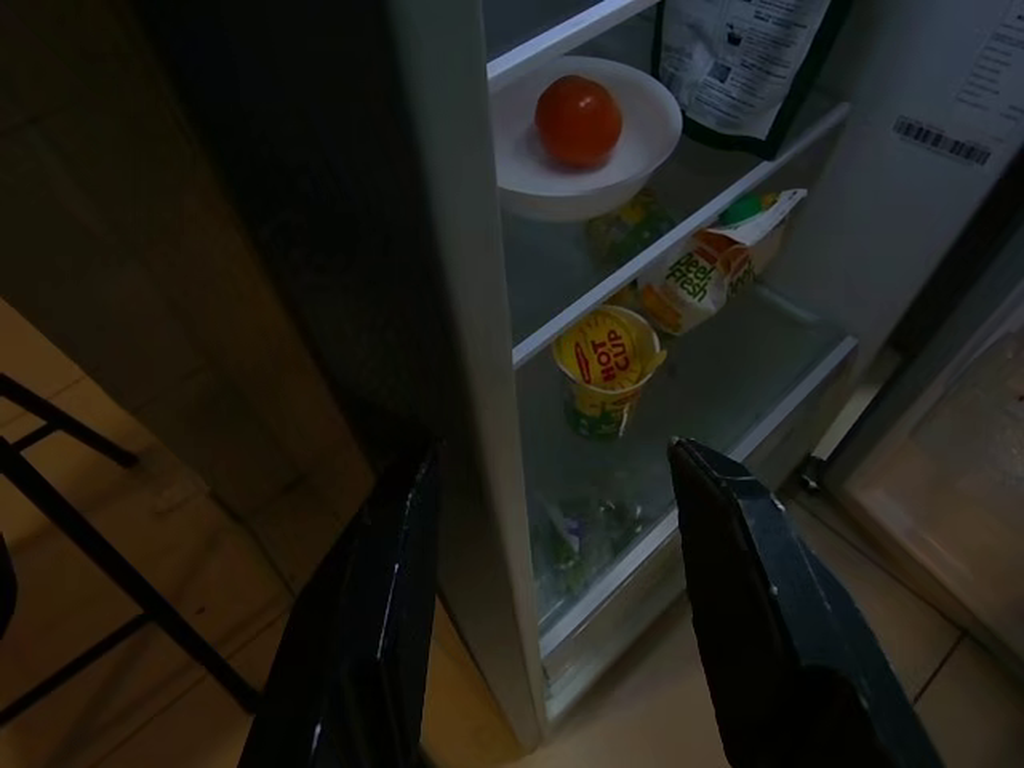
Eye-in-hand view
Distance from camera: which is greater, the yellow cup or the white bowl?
the yellow cup
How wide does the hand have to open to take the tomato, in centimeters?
6.1 centimetres
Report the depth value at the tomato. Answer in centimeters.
44.8 centimetres
